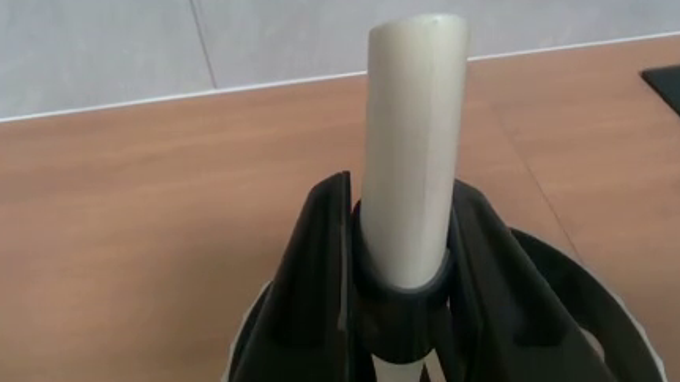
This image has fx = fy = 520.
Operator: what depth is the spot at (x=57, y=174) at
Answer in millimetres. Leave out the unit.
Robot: 536
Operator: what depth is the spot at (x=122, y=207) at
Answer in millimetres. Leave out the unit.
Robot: 500
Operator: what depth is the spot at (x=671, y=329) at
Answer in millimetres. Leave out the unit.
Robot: 396
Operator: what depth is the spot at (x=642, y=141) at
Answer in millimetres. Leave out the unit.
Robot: 568
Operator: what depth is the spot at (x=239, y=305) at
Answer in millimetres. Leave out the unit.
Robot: 417
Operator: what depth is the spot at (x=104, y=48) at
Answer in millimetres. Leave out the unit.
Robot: 596
